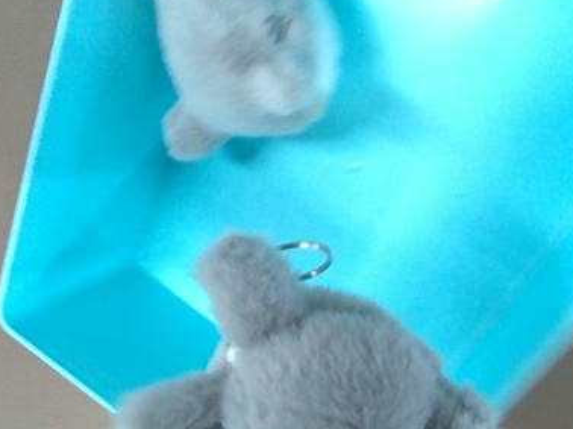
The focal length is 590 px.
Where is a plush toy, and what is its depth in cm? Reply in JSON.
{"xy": [247, 29], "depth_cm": 23.9}
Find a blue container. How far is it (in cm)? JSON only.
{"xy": [563, 73], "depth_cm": 27.8}
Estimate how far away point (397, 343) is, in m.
0.164
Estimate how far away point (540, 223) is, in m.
0.307
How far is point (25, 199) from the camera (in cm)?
29.1
